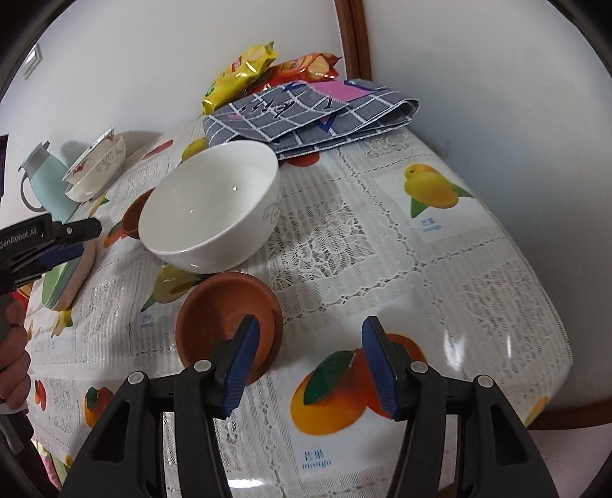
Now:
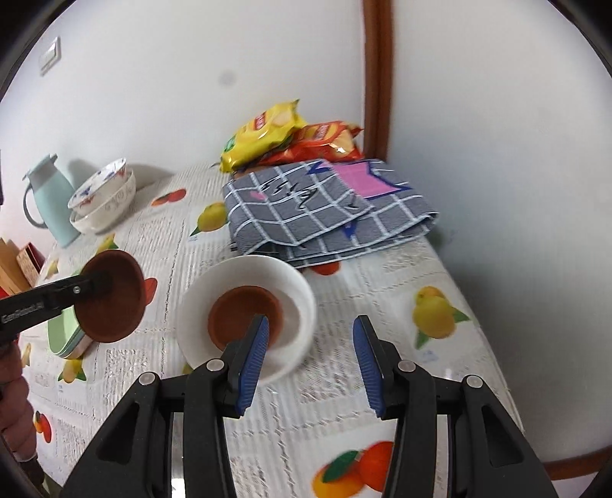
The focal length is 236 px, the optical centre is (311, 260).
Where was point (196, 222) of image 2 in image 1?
[180, 157]
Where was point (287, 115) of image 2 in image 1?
[261, 51]
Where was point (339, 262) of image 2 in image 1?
[317, 154]
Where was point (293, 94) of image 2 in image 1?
[268, 40]
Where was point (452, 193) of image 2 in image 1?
[439, 103]
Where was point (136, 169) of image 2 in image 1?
[125, 136]
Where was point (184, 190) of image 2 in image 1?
[171, 141]
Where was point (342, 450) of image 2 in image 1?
[328, 352]
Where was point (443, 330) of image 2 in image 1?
[443, 200]
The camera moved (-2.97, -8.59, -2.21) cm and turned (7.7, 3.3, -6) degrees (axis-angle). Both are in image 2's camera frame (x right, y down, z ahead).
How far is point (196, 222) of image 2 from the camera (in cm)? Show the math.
Same point in image 1: (180, 157)
Lens distortion: too large to triangulate
Depth by eye ≈ 35.5 cm
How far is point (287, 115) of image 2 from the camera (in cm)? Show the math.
Same point in image 1: (261, 51)
Lens distortion: too large to triangulate
Depth by eye ≈ 35.7 cm
